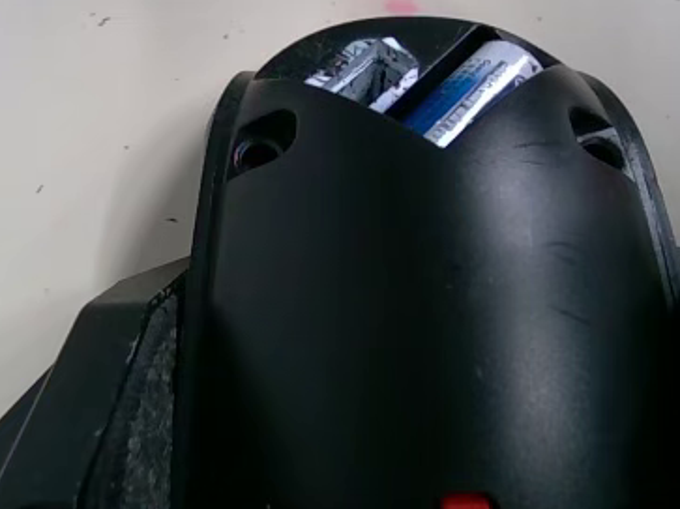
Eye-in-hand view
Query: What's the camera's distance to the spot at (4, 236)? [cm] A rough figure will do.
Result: 11 cm
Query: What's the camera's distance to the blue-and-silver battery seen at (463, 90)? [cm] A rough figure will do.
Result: 10 cm
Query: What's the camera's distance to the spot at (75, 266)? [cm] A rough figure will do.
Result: 10 cm
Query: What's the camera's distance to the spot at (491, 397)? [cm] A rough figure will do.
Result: 7 cm
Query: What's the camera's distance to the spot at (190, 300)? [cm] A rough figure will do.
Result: 8 cm
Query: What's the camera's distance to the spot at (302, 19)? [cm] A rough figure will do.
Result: 13 cm
